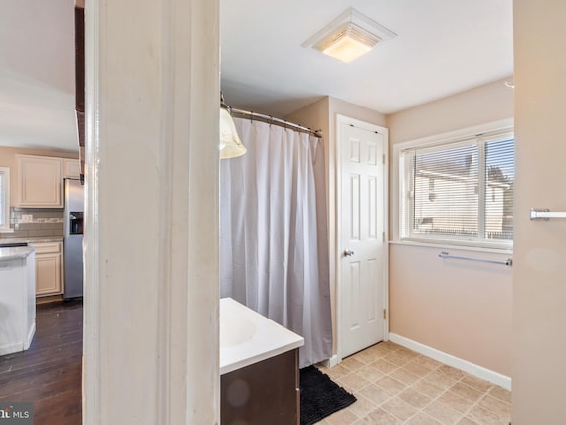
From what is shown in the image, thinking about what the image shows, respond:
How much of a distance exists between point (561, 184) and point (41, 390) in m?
3.31

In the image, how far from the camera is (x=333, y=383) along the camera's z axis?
213 cm

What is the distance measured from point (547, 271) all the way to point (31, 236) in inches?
224

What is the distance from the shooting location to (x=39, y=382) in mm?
2161

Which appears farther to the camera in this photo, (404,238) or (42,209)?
(42,209)

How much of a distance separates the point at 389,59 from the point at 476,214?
1429 mm

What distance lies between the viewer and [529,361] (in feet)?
3.62

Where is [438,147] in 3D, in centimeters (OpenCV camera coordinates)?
(140, -58, 253)

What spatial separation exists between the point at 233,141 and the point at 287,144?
1.17m

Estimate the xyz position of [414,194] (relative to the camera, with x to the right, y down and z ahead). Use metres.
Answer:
(1.28, -0.17, 2.73)

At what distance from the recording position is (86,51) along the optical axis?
376 millimetres

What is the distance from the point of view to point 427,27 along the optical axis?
1.53 meters

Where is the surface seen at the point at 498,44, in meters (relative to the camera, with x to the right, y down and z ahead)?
(1.30, -1.01, 1.69)

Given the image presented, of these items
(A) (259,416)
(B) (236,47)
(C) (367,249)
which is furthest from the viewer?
(C) (367,249)

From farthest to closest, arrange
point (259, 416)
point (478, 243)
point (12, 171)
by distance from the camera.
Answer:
1. point (12, 171)
2. point (478, 243)
3. point (259, 416)

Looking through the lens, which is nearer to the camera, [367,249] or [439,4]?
[439,4]

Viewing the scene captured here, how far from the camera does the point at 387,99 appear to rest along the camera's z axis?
2.48 meters

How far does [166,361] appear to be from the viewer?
1.16ft

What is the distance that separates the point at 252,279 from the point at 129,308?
1.80m

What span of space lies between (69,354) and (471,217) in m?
3.77

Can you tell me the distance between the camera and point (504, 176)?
7.06ft

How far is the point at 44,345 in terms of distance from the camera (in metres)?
2.73
